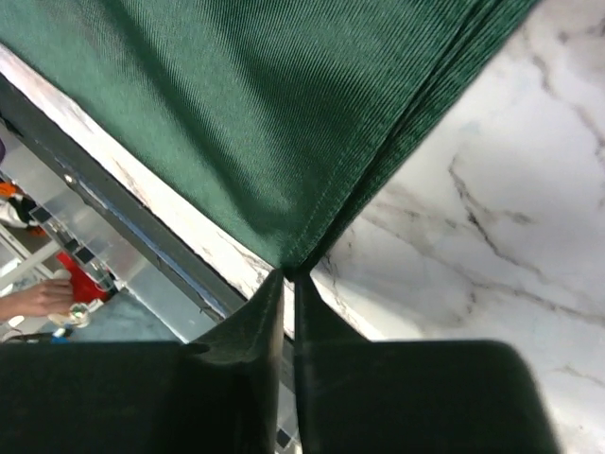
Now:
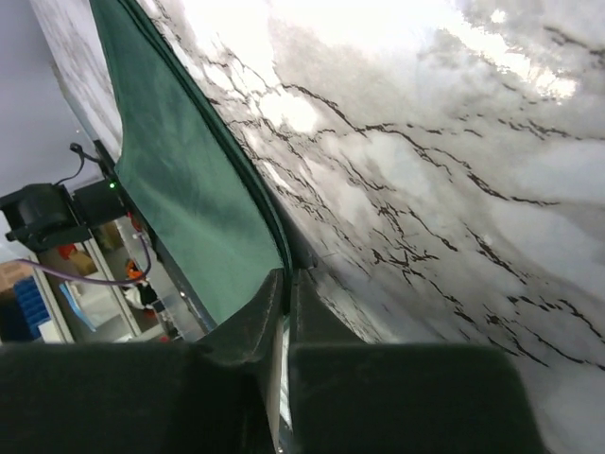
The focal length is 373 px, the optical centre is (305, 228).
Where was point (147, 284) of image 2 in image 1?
[24, 196]
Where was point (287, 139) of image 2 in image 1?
out of view
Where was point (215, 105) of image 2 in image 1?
out of view
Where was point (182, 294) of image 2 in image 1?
[69, 181]
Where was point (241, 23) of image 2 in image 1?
out of view
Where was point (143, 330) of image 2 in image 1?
[33, 251]
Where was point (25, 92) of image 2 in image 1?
out of view
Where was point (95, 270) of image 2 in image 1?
out of view
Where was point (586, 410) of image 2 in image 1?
out of view
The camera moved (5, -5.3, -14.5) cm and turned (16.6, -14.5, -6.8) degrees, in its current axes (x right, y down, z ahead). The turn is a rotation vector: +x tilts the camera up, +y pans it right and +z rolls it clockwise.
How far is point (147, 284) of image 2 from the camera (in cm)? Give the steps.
In image 1: (24, 196)
Lens distortion: small
With the camera's turn undone = (24, 196) rotated by (-16.6, 14.5, 6.8) degrees = (148, 278)
Parallax in y = 278 - 284 = -6 px, too small to triangulate
Depth by eye ≈ 220.6 cm
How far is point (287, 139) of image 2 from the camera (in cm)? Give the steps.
In image 1: out of view, so can't triangulate
Depth by eye ≈ 13.1 cm
